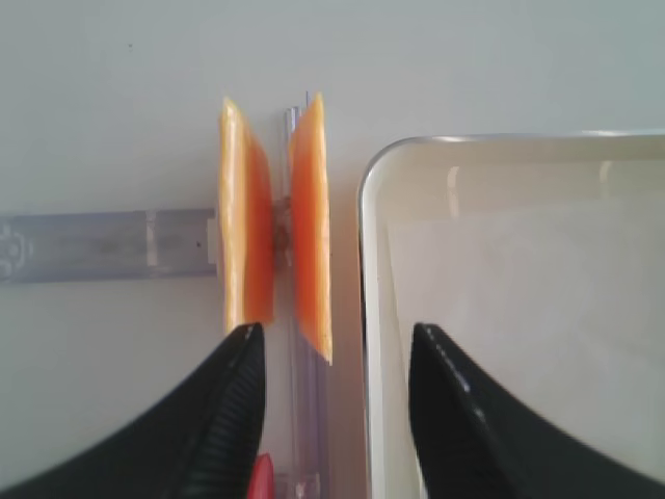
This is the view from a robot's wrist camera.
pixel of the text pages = not in view
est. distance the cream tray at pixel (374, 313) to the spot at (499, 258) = 71 millimeters
